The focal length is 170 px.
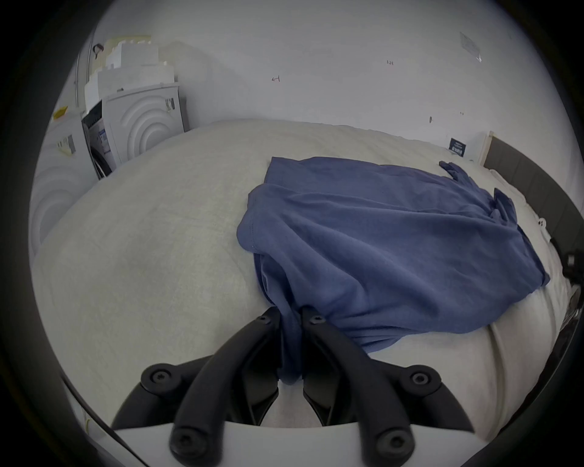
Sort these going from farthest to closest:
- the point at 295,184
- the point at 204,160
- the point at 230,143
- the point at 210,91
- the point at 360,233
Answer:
the point at 210,91, the point at 230,143, the point at 204,160, the point at 295,184, the point at 360,233

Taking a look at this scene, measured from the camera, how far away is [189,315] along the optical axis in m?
0.10

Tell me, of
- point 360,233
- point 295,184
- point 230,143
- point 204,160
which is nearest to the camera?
point 360,233

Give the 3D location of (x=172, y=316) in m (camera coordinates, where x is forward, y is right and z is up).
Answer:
(0.098, -0.089, -0.061)

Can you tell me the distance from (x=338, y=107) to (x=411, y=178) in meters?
0.84

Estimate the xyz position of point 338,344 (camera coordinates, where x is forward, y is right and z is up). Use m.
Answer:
(0.064, 0.020, -0.048)

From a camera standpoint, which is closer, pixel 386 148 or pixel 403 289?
pixel 403 289

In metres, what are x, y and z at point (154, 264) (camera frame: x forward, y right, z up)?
(0.129, -0.132, -0.029)

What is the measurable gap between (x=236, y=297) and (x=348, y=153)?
360 mm

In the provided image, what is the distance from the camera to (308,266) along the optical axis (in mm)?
124

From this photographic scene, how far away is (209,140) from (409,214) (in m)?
0.55

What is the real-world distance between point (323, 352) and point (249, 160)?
1.015 ft

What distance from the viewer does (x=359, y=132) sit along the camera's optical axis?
624 millimetres

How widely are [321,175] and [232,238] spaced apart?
0.16 m

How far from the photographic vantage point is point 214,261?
0.14 meters

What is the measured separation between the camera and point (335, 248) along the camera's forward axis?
13.7 centimetres

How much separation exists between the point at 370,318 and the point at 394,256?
63 millimetres

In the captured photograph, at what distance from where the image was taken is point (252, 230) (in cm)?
15.2

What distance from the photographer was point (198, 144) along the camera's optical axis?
41.3 cm

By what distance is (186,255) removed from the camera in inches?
5.49

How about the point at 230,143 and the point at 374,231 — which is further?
the point at 230,143

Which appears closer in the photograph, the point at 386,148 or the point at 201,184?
the point at 201,184

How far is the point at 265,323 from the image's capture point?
0.273 feet
